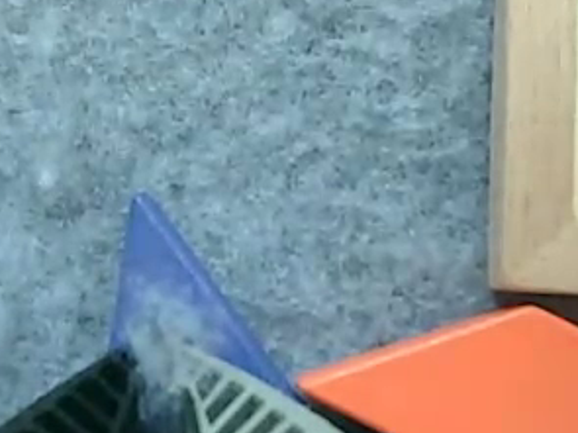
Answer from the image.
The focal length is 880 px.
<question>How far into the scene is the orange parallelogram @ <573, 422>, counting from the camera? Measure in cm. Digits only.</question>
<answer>12.1</answer>
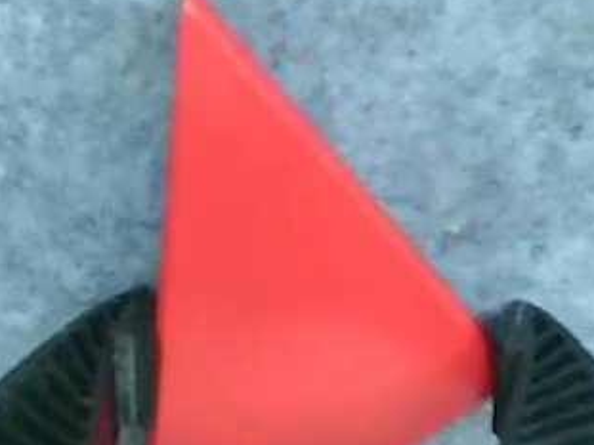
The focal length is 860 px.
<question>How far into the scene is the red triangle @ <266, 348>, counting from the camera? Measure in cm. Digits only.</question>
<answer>11.0</answer>
